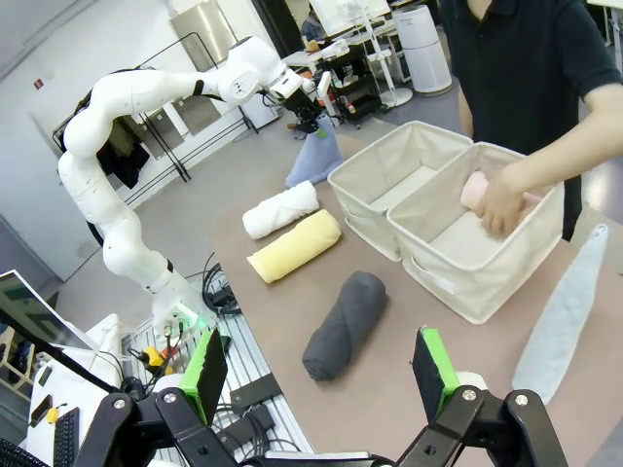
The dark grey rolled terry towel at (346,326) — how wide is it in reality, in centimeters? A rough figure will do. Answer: approximately 8 centimeters
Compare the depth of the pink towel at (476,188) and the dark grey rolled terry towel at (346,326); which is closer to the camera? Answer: the dark grey rolled terry towel
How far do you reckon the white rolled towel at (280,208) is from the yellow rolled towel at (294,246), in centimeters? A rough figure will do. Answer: approximately 18 centimeters
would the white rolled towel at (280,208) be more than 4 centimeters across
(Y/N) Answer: Y
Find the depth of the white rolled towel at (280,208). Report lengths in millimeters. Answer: approximately 931 millimeters
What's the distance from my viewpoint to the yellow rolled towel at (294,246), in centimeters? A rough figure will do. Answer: approximately 79 centimeters
